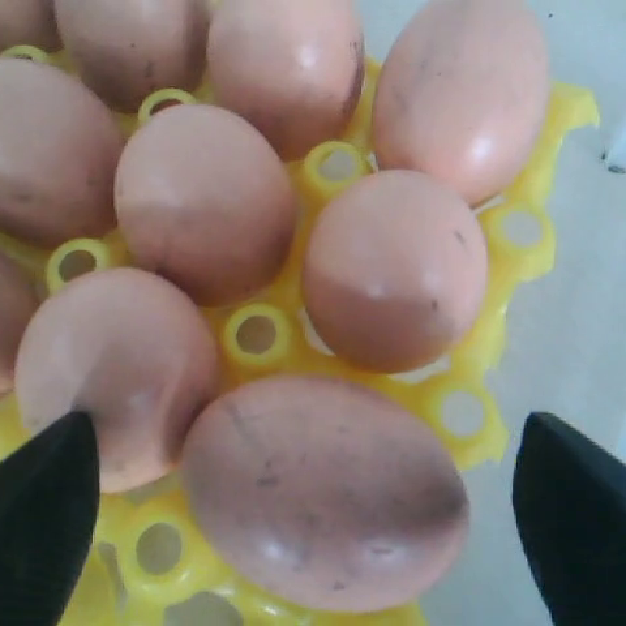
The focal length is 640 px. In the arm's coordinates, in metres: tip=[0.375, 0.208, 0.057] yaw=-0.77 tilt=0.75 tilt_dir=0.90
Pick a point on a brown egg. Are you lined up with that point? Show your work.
Brown egg: pixel (464, 81)
Spot straight below the gripper: (310, 455)
Gap right in the picture ≈ 0.035 m
Gap up in the picture ≈ 0.083 m
Picture right, in the arm's axes = (cos(yaw), sin(yaw)) = (cos(-0.77), sin(-0.77)) = (0.718, -0.696)
Picture up, in the arm's axes = (-sin(yaw), cos(yaw)) = (0.696, 0.718)
Move = gap right * picture right + gap up * picture up = 0.035 * (0.718, -0.696) + 0.083 * (0.696, 0.718) = (0.083, 0.035) m
Goal = tip + move = (0.375, 0.208) + (0.083, 0.035) = (0.458, 0.243) m
Distance to move = sqrt(0.083^2 + 0.035^2) = 0.090 m
Lined up (within 0.02 m)? 0.090 >= 0.02, so no
